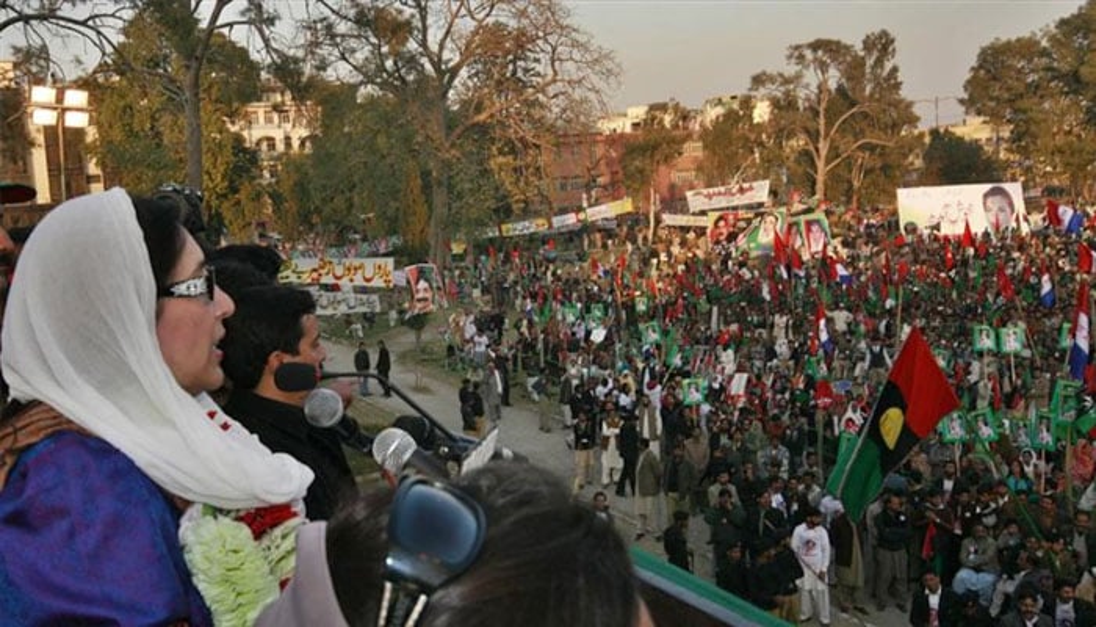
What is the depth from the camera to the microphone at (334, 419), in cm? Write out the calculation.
Edge pixels: (305, 400), (372, 439)
Physical span across the line of sight: about 14.8 cm
Span in the image = sqrt((372 - 305)^2 + (439 - 400)^2) = 78 px
Focal length: about 920 px
Distance from the camera = focal length * physical span / span in the image = 920 * 14.8 / 78 = 174.6 cm
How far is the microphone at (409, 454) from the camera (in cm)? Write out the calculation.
Edge pixels: (385, 428), (442, 479)
Physical span across the line of sight: about 12.5 cm
Span in the image = sqrt((442 - 385)^2 + (479 - 428)^2) = 76 px
Distance from the camera = focal length * physical span / span in the image = 920 * 12.5 / 76 = 151.3 cm
